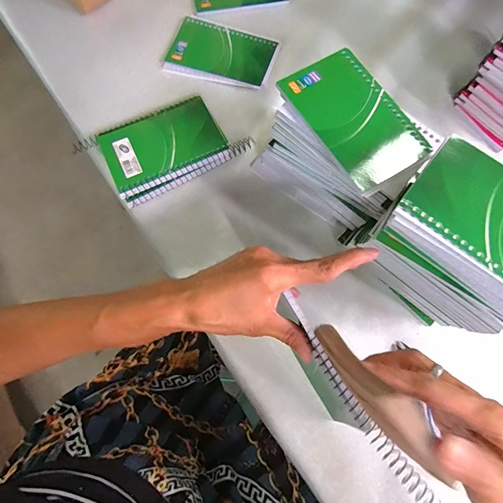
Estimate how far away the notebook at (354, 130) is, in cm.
30.7
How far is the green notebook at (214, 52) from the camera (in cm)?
44.4
